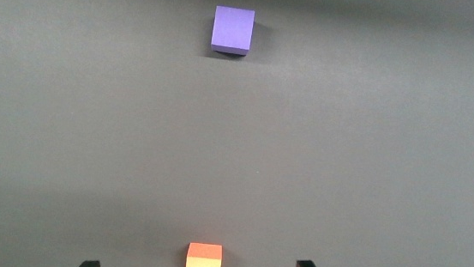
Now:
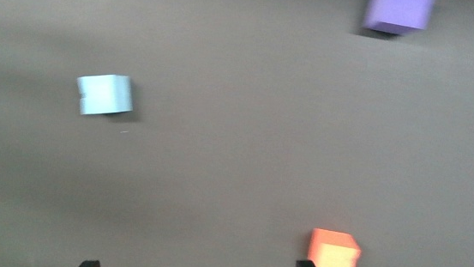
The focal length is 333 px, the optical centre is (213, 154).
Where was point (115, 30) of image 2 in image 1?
out of view
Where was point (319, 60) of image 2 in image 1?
[173, 82]
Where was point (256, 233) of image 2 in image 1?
[135, 252]
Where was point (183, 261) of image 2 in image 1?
out of view
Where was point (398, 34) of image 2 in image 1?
[241, 55]
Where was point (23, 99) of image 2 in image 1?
out of view
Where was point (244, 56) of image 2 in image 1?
[104, 81]
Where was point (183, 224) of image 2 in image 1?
[63, 248]
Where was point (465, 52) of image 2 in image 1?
[302, 68]
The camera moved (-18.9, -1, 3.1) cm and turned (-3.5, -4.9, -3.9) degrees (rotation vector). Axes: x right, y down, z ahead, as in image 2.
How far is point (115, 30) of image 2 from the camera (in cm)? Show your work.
Match in image 1: out of view, so can't triangulate
Estimated depth ≈ 58.8 cm
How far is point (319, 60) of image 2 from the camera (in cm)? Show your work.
Match in image 1: (173, 82)
Lens distortion: small
Corrected for the turn = (173, 82) rotated by (3.5, 4.9, 3.9) degrees = (207, 59)
Parallax in x = 207 − 319 = -112 px
Pixels from centre = 207 − 213 = -6 px
Depth = (focal length × move right − pixels from centre × move ahead) ÷ parallax = (333 × (-18.9) − (-6) × 3.1) ÷ (-112) = (-6293.7 − (-18.6)) ÷ (-112) = -6275.1 ÷ (-112) = 56.0 cm
